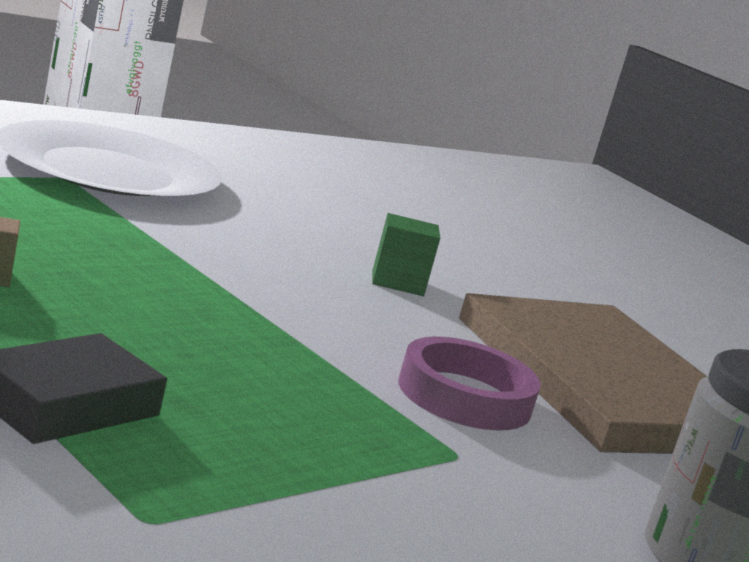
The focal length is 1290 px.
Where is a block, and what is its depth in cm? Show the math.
Pixel: (406, 255)
Edge pixels: (396, 290), (415, 220)
Apparent size = sqrt((415 - 396)^2 + (290 - 220)^2) = 73 px
Actual size ≈ 6.2 cm
Distance from the camera = focal length * actual size / apparent size = 1290 * 6.2 / 73 = 109.6 cm
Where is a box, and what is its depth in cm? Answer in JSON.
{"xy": [75, 387], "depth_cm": 72.0}
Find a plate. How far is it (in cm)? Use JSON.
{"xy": [109, 158], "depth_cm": 122.6}
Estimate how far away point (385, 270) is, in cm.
108.5
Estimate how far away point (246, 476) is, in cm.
72.8
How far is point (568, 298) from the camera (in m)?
1.190
